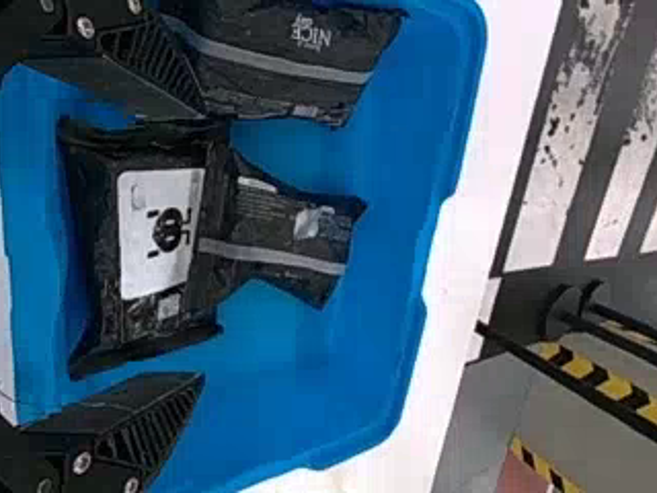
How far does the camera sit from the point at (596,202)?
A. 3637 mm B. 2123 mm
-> B
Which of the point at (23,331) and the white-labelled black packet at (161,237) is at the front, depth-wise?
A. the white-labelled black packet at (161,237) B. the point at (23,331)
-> B
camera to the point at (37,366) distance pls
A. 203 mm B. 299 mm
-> A
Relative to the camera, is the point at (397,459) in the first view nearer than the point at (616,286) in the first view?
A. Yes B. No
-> A
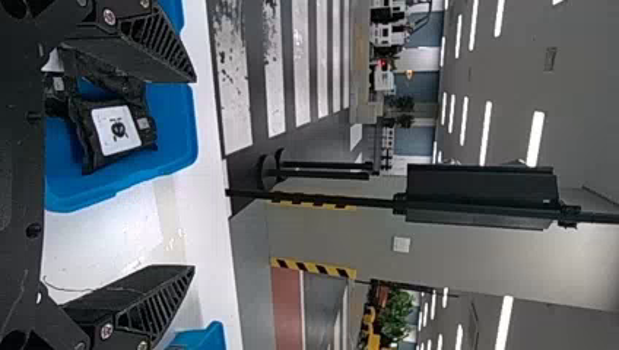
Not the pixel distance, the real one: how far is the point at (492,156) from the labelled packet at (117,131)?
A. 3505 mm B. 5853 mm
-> B
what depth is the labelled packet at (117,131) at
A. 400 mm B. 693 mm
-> A
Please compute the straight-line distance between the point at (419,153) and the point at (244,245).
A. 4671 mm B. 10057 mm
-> B
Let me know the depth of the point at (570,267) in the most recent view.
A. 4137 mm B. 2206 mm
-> B
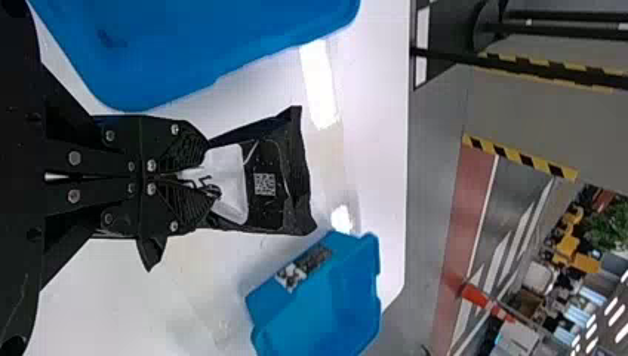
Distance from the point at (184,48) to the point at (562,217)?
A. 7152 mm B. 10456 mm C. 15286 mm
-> B
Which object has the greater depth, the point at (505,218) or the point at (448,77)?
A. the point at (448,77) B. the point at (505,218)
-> B
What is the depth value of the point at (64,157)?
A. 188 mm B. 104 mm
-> B
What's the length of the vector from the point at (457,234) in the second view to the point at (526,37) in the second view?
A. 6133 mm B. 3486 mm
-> B
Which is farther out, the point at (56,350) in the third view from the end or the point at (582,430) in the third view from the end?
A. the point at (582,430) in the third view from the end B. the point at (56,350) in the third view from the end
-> A
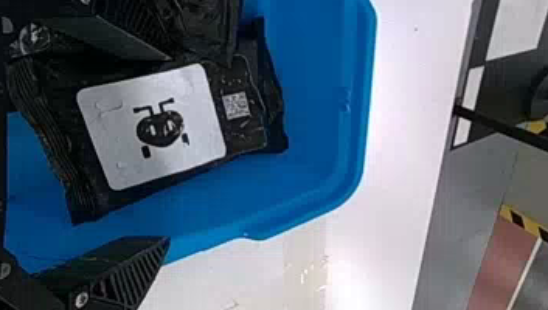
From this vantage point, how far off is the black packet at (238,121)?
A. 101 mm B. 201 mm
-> B
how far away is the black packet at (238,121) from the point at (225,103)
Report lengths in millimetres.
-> 13 mm
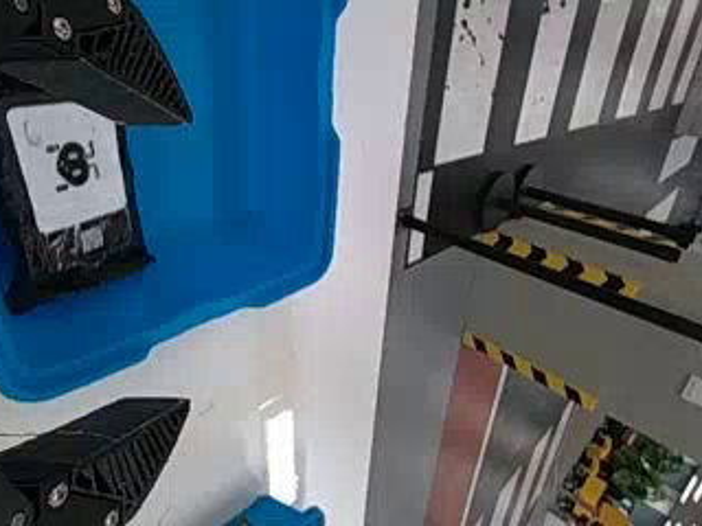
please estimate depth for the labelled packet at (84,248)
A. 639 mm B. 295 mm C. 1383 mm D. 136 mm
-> B
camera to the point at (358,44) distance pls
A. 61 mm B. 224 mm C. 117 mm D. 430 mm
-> D
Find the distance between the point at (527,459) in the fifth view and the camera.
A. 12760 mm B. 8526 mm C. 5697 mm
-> C
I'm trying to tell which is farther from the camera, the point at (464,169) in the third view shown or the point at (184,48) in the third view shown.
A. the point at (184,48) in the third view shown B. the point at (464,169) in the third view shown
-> B
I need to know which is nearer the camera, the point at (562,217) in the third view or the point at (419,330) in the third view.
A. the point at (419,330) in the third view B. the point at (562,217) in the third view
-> A
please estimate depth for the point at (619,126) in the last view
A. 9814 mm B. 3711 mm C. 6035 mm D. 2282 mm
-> B
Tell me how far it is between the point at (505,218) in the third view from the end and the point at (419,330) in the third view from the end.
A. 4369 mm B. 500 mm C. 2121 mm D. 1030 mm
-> C
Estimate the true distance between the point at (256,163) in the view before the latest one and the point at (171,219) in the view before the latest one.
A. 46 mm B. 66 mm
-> B
